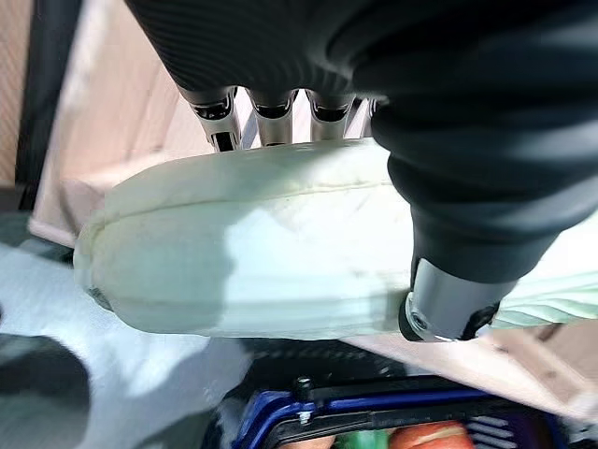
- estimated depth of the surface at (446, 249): 0.074 metres.
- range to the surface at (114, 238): 0.112 metres.
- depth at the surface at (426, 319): 0.101 metres.
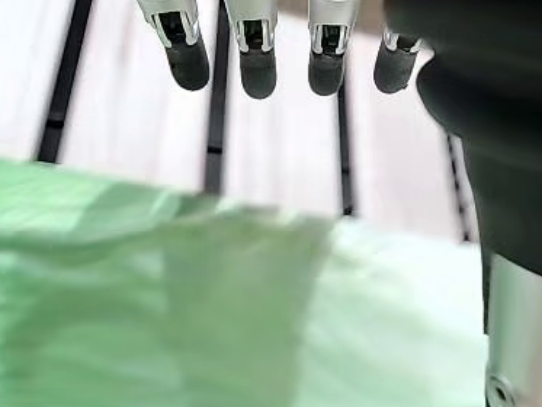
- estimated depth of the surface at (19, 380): 0.199 metres.
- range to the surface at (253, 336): 0.233 metres.
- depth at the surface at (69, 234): 0.219 metres.
